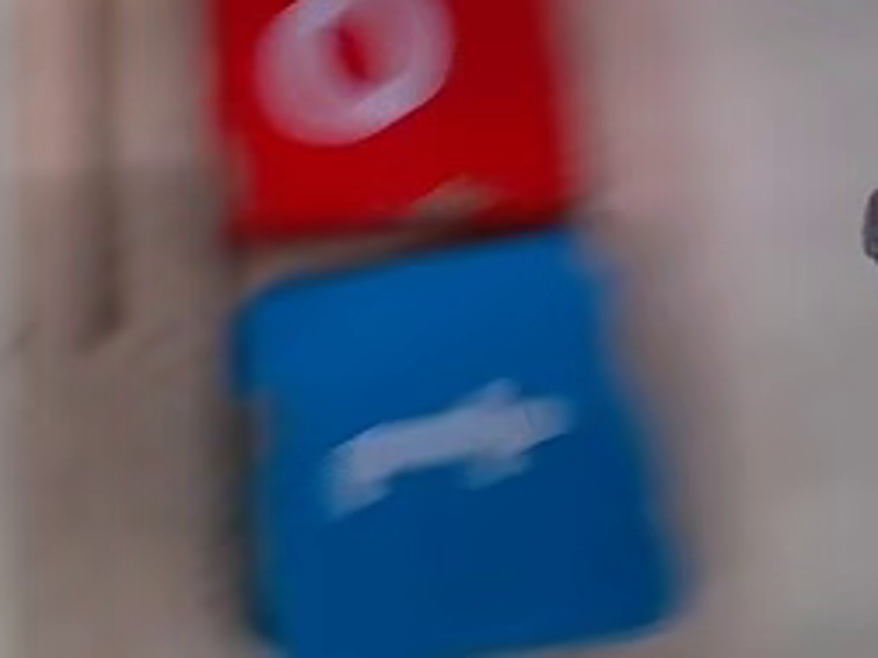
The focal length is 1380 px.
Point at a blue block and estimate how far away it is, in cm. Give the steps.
Position in the image: (456, 488)
Endpoints: (407, 259), (481, 654)
Apparent size = sqrt((481 - 407)**2 + (654 - 259)**2) = 402 px
True size ~ 3.0 cm
Distance = focal length * true size / apparent size = 1380 * 3.0 / 402 = 10.3 cm
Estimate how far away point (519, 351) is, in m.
0.11
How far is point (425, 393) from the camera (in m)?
0.11
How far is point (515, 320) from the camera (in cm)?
10.7
